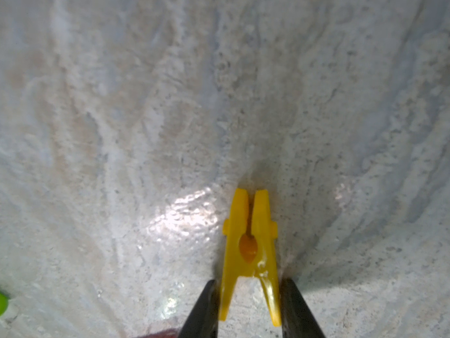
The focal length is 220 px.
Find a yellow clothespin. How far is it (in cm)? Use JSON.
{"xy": [250, 248], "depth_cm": 7.8}
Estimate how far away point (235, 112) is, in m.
0.07
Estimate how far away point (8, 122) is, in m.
0.07
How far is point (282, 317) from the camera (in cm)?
8.7
